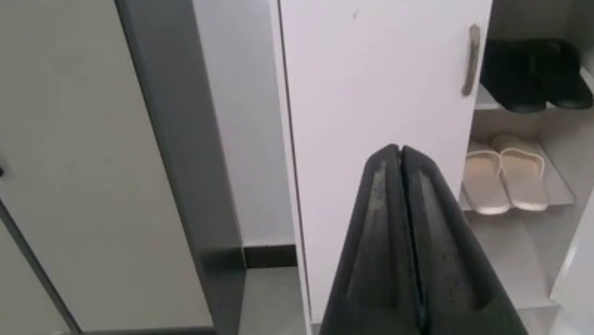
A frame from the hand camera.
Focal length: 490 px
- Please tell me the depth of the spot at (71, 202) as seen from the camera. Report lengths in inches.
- Approximately 28 inches.
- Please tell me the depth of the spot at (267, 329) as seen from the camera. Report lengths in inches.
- Approximately 41 inches.
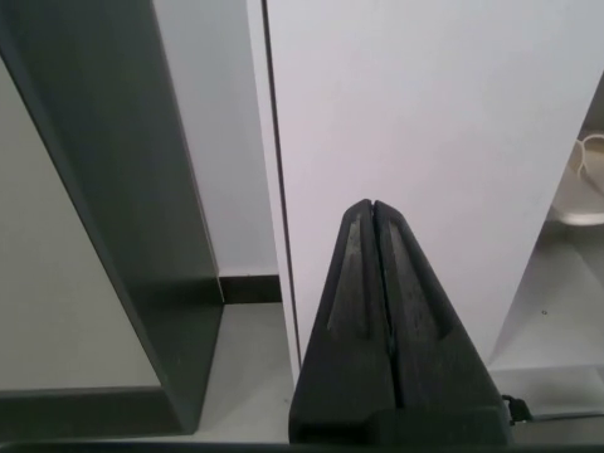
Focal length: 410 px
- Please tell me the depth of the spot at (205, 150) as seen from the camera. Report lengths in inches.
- Approximately 25 inches.
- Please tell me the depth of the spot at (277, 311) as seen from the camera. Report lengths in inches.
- Approximately 31 inches.
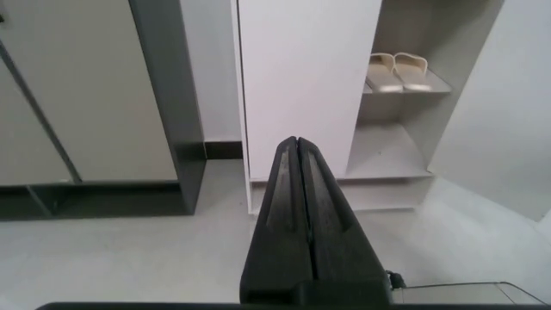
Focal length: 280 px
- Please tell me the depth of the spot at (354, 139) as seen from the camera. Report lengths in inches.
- Approximately 32 inches.
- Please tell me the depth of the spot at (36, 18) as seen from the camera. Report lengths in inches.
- Approximately 18 inches.
